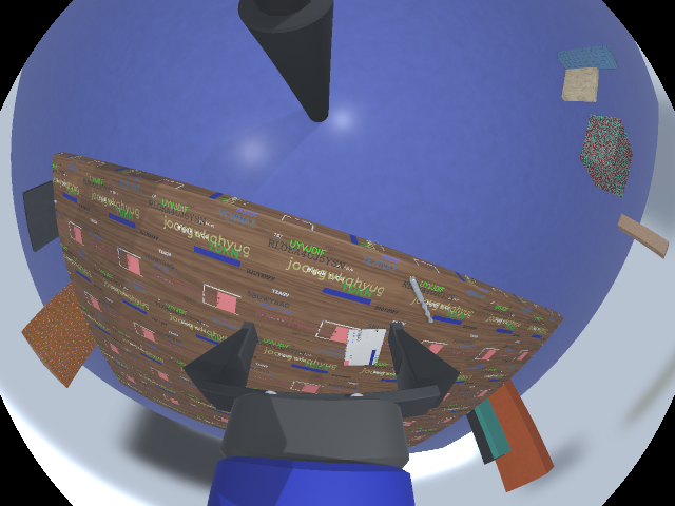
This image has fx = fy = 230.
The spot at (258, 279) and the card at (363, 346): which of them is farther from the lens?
card at (363, 346)

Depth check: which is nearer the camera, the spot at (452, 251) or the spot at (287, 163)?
spot at (287, 163)

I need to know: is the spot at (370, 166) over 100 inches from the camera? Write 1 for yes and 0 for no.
0

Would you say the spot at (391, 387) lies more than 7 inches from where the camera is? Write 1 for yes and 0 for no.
1

